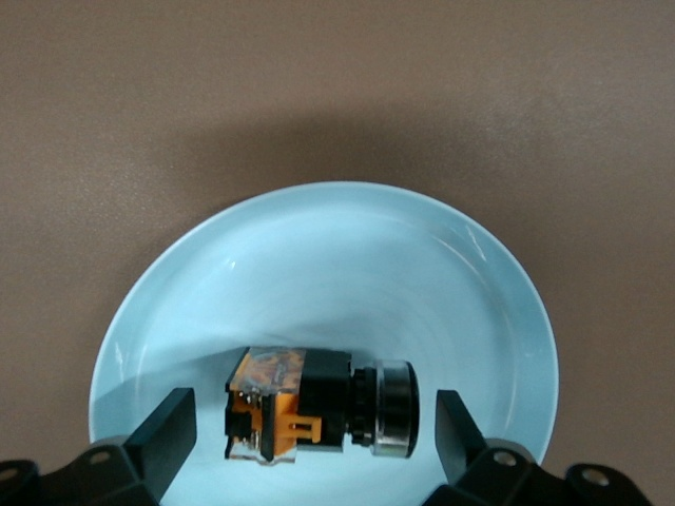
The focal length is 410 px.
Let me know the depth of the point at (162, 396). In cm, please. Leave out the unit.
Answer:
16
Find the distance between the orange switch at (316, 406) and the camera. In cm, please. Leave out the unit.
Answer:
14
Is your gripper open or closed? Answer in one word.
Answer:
Open
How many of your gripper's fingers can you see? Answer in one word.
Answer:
Two
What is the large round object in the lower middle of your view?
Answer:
A pale-blue plate
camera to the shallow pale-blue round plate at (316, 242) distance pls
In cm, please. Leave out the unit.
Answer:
16
